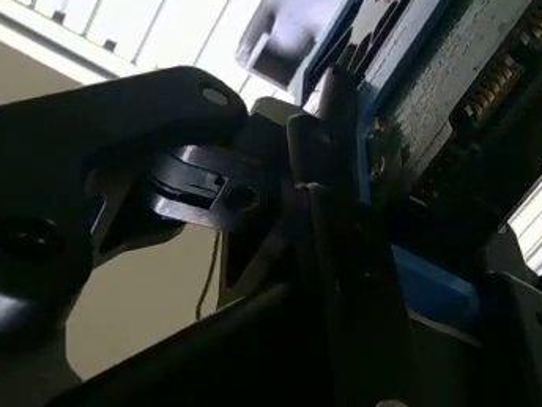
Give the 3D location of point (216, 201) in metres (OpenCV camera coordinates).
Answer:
(-0.009, -0.001, 0.104)

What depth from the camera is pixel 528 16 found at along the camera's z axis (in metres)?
0.090

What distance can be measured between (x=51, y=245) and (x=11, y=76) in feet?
1.571

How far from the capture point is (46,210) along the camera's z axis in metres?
0.074

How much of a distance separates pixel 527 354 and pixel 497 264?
2.7 cm

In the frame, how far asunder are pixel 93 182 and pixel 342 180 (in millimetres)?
40

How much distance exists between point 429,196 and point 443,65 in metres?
0.025

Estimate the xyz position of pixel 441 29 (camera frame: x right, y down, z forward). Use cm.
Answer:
(3.3, -3.4, 11.5)

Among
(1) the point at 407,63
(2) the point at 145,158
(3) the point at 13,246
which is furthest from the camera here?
(1) the point at 407,63

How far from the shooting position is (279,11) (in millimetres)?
444

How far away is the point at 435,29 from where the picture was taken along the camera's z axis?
0.383ft

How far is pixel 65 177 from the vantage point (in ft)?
0.259

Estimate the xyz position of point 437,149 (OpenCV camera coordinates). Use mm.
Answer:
(28, -9, 100)

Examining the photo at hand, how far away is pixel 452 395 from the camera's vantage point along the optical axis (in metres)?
0.082

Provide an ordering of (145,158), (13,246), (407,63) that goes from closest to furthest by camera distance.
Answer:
(13,246) < (145,158) < (407,63)

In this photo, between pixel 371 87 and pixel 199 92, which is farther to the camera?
pixel 371 87

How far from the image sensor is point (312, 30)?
44.5 centimetres

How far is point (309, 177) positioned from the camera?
100 mm

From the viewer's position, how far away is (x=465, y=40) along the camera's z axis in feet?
0.345

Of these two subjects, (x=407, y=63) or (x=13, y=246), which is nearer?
(x=13, y=246)

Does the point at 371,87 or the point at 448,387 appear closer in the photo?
the point at 448,387

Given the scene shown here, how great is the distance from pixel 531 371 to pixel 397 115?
0.185 feet
